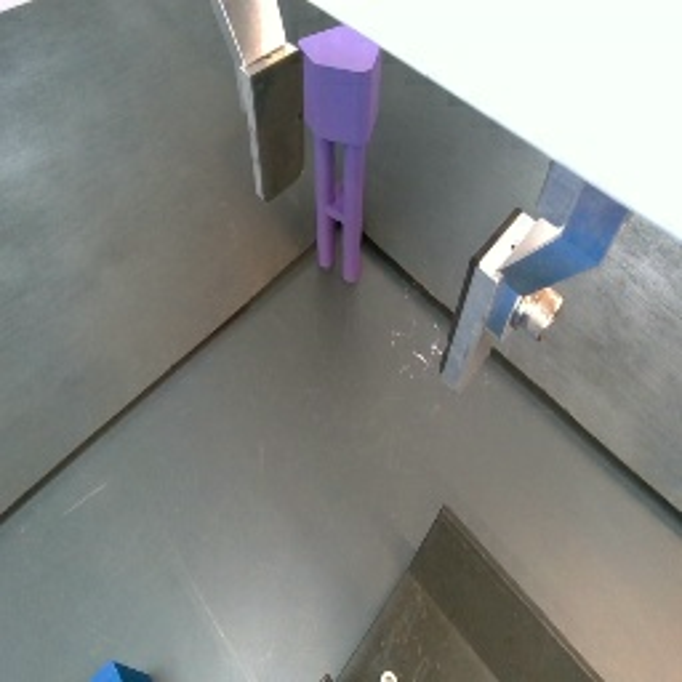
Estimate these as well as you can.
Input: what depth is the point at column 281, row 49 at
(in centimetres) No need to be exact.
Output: 13 centimetres.
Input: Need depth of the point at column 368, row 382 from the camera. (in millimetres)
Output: 333 millimetres.
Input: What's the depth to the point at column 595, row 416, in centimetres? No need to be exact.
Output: 30 centimetres.
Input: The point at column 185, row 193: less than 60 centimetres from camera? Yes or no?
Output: Yes.
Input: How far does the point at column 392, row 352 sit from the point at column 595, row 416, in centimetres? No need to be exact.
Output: 15 centimetres.
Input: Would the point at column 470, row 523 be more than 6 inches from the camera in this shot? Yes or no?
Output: Yes.
